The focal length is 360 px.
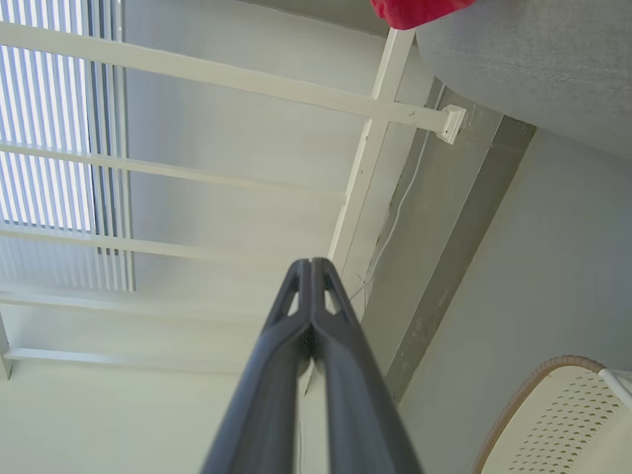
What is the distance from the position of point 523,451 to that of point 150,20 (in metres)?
1.082

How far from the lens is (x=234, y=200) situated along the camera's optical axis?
1.060 meters

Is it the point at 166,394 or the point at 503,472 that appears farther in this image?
the point at 166,394

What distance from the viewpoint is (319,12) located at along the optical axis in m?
0.805

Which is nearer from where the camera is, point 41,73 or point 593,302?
point 593,302

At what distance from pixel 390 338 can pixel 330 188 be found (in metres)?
0.404

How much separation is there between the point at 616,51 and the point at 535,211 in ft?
1.541

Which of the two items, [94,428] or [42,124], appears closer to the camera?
[42,124]

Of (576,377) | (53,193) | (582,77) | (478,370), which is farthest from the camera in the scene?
(53,193)

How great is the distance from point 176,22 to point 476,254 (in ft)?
2.759

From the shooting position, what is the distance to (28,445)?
87.0 centimetres

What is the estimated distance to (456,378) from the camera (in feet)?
2.359

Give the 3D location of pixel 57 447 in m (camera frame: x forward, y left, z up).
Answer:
(0.886, 0.687, -0.562)

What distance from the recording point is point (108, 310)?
89.4cm

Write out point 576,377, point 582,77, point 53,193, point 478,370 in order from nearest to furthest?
point 582,77, point 576,377, point 478,370, point 53,193

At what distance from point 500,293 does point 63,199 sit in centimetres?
98.5

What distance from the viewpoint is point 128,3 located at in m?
0.774

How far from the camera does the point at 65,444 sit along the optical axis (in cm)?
89.5

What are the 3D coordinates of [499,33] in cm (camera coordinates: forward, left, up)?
(24.0, -12.3, 13.6)

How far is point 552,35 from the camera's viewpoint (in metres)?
0.199

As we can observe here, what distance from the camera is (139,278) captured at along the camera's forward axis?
41.58 inches

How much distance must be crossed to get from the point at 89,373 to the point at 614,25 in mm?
1226

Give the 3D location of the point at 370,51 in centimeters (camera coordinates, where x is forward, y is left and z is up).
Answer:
(91.2, -13.9, 47.2)
